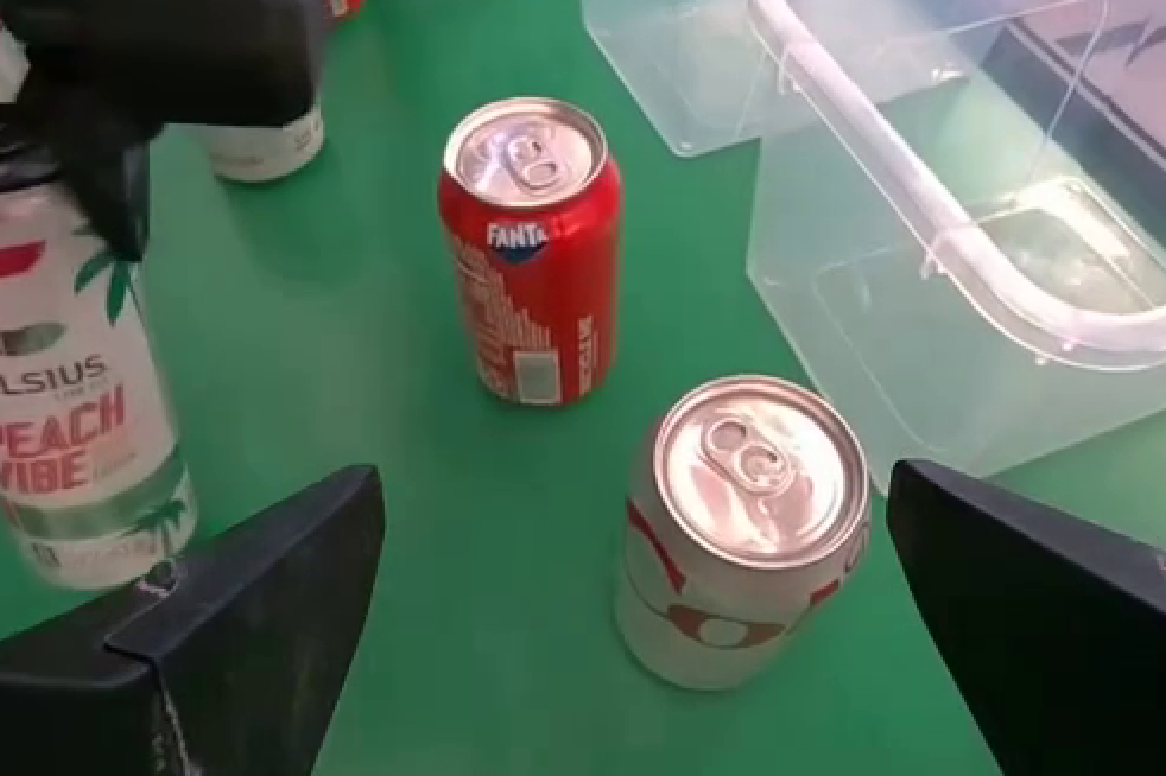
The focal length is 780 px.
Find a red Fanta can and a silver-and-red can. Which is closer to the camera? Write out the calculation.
Red Fanta can: pixel (528, 245), depth ≈ 25.4 cm
Silver-and-red can: pixel (742, 532), depth ≈ 18.9 cm
Comparison: 18.9 < 25.4
Answer: silver-and-red can
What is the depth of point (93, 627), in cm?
6.3
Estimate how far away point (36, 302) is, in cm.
19.9
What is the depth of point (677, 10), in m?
0.39
